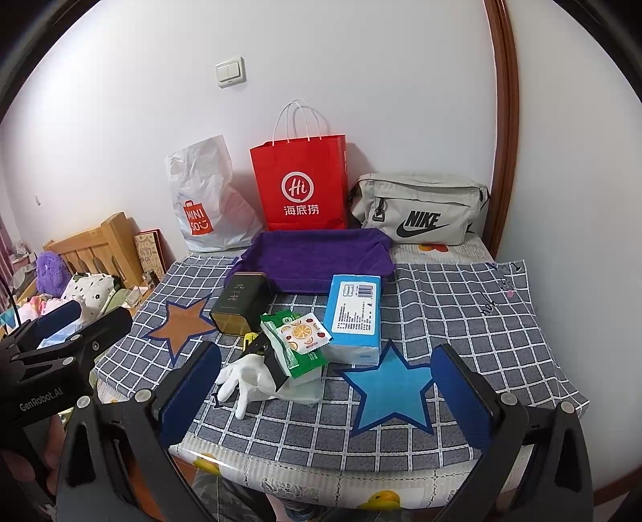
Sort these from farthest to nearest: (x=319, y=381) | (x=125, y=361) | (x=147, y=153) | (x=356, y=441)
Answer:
(x=147, y=153) > (x=125, y=361) > (x=319, y=381) > (x=356, y=441)

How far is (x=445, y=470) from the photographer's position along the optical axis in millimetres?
213

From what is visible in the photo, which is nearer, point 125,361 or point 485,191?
point 125,361

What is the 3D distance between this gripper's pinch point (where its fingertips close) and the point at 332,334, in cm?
23.5

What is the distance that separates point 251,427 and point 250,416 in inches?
0.77

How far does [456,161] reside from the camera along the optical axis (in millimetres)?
616

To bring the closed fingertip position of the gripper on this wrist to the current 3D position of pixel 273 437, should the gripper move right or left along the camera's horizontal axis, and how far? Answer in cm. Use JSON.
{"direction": "left", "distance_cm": 7.4}

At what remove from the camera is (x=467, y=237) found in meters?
0.651

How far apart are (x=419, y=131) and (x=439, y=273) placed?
406 millimetres

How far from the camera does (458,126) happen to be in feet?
1.807

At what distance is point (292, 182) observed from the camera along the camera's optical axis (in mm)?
598

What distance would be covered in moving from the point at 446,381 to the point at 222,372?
347 mm

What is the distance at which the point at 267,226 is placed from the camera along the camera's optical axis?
72.6 centimetres

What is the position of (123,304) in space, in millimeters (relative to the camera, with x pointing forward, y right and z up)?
(753, -829, -129)

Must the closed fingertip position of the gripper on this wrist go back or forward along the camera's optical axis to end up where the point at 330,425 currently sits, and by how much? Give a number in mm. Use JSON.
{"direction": "forward", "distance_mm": 167}

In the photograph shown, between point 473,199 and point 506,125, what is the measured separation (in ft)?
0.913

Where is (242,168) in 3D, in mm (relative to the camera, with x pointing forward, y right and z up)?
(700, -263, 330)

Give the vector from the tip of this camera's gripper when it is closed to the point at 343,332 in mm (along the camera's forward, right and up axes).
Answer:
(228, 24, -51)

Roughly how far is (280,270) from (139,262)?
0.819 m

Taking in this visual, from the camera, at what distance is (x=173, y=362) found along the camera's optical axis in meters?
0.384

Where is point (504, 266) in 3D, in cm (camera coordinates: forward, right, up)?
(51.7, 45.8, 1.9)

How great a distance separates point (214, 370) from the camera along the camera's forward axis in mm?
96

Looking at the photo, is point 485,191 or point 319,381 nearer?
point 319,381

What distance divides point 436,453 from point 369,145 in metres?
0.714

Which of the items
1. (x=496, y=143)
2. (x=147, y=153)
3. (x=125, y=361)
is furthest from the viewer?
(x=147, y=153)

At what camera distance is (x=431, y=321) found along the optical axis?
41.2 centimetres
